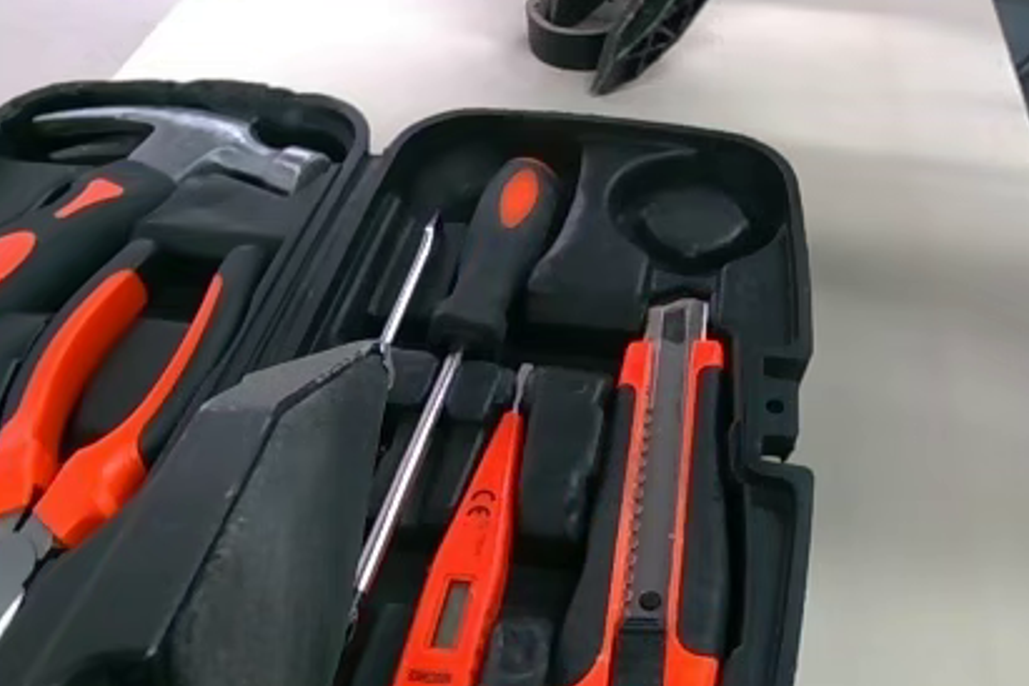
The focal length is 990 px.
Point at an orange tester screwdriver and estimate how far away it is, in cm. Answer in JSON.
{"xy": [446, 652], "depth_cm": 21.4}
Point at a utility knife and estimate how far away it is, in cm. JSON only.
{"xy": [644, 524], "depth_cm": 23.6}
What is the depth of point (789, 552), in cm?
23.2
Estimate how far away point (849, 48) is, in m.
0.432
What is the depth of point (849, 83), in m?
0.413
